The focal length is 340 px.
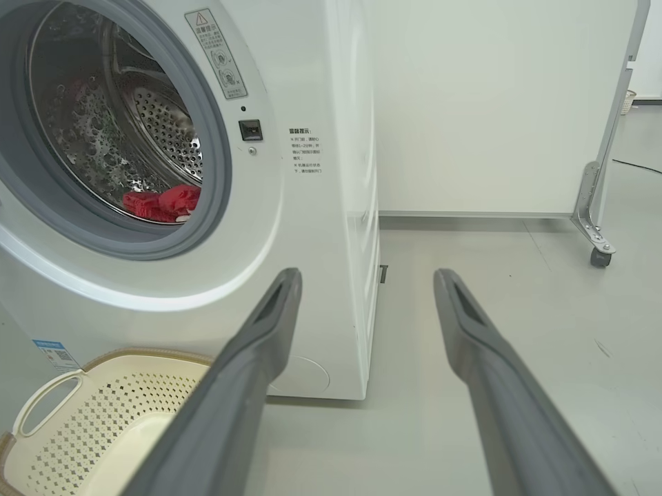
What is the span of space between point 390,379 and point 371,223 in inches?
10.79

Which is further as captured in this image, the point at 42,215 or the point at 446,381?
the point at 446,381

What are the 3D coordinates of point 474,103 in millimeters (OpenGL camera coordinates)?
(332, 337, -767)

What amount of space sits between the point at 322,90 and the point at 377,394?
0.474 meters

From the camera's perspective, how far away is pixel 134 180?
585mm

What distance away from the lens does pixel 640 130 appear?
5.192ft

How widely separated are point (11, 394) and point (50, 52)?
0.605m

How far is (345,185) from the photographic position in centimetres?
34.1

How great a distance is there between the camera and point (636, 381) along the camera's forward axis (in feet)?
1.744

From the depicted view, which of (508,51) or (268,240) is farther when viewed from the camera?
(508,51)

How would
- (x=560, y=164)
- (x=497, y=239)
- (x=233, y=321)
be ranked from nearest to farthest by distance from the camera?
1. (x=233, y=321)
2. (x=560, y=164)
3. (x=497, y=239)

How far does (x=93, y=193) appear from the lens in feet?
1.652

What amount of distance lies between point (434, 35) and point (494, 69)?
153 mm

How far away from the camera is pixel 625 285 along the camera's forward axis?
2.377 ft

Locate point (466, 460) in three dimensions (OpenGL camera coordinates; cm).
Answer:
(18.9, -29.8, -46.2)

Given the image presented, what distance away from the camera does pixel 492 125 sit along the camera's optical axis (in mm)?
787

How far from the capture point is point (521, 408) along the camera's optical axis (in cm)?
6.1

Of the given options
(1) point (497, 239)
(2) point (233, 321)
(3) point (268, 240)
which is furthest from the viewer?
(1) point (497, 239)

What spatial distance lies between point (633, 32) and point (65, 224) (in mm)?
1053

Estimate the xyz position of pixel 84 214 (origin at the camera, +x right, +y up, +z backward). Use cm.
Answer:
(-32.8, 4.5, -46.7)

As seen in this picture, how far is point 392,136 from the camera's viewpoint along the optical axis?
848 mm

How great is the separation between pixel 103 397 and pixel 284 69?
534mm

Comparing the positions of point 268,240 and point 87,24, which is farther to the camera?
point 87,24
